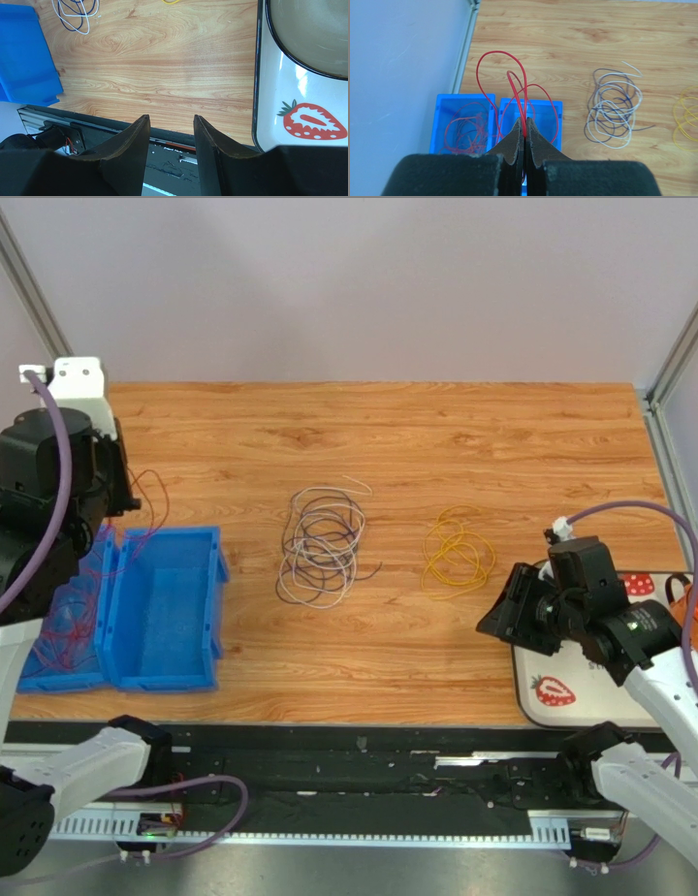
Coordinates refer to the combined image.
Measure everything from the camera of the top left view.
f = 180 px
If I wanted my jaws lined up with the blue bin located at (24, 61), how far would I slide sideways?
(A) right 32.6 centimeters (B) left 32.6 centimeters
B
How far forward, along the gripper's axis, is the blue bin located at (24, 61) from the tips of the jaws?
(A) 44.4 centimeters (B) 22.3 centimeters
B
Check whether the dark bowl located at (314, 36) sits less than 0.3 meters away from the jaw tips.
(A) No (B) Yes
B
